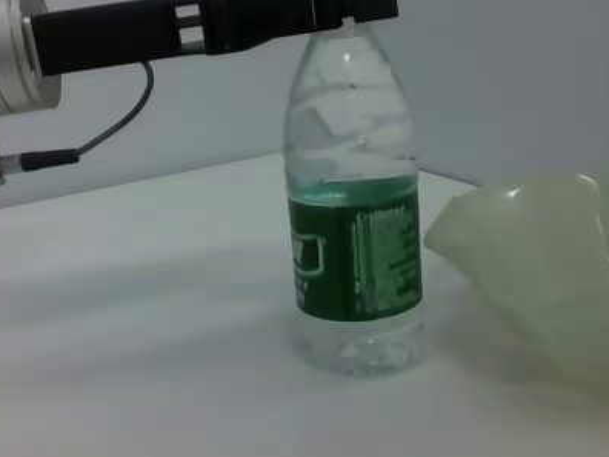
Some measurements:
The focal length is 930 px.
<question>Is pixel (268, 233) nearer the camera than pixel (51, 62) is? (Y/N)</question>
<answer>N</answer>
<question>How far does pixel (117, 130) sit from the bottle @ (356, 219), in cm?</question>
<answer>~47.2 cm</answer>
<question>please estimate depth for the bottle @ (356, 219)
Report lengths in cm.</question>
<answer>~40.0 cm</answer>
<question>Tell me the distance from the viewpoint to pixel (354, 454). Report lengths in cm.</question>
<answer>~36.9 cm</answer>
